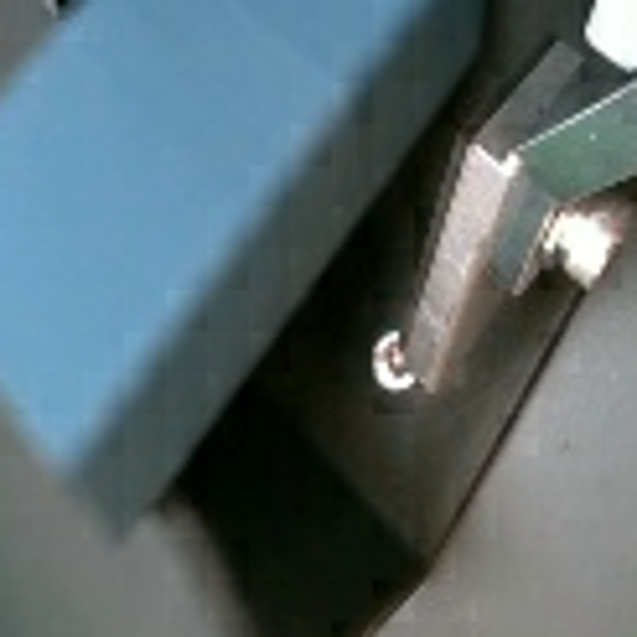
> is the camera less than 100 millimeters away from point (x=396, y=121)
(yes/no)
no
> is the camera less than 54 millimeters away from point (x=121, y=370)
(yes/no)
no
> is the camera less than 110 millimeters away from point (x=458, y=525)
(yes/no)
no
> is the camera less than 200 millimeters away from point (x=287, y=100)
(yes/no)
yes
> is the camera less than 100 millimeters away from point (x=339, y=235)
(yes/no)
no
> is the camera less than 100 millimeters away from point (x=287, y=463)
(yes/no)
no
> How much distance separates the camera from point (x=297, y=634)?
132 millimeters
